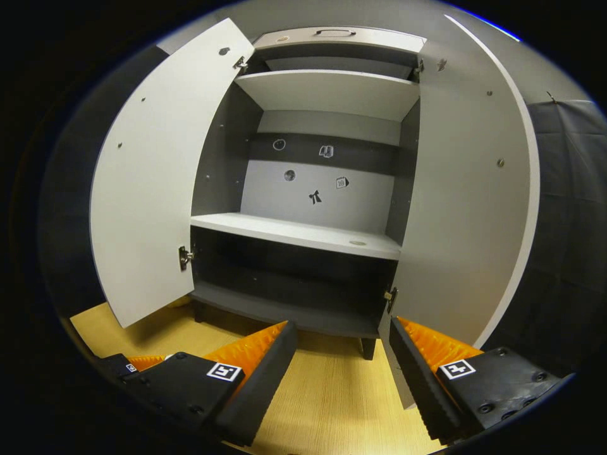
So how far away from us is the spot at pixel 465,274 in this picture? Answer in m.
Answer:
roughly 0.148 m
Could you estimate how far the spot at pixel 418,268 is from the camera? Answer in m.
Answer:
roughly 0.266 m
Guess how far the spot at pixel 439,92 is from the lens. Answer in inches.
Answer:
roughly 8.3 in
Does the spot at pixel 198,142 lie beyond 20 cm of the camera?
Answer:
yes
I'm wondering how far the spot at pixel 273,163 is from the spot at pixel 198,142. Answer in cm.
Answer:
roughly 28.9 cm
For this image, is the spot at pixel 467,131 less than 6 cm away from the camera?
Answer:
no
